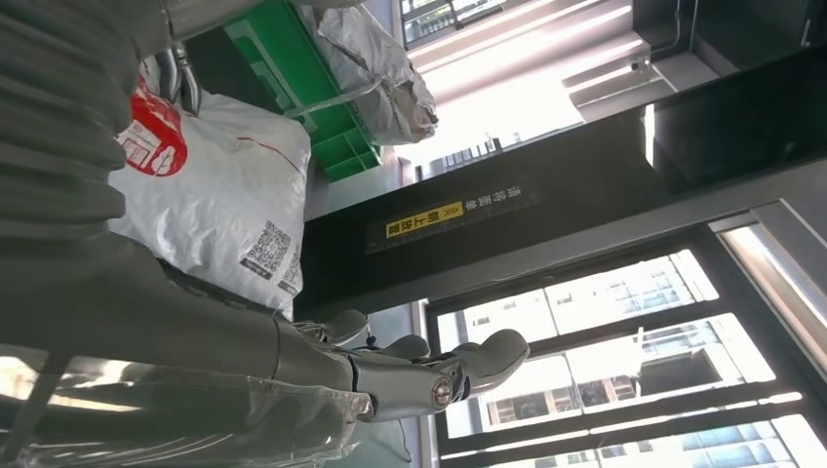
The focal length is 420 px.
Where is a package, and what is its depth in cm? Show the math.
Position in the image: (366, 56)
Edge pixels: (340, 87), (403, 48)
Size in pixels = √((403 - 340)² + (87 - 48)²) = 74 px
Physical size ≈ 10.2 cm
Depth = focal length × physical size / size in pixels = 420 × 10.2 / 74 = 57.9 cm
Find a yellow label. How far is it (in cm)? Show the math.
Position in the image: (449, 212)
Edge pixels: (386, 231), (462, 207)
Size in pixels = √((462 - 386)² + (231 - 207)²) = 80 px
Physical size ≈ 9.1 cm
Depth = focal length × physical size / size in pixels = 420 × 9.1 / 80 = 47.8 cm
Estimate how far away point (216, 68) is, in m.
0.482
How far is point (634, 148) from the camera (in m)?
0.417
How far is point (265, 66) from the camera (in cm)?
56.9
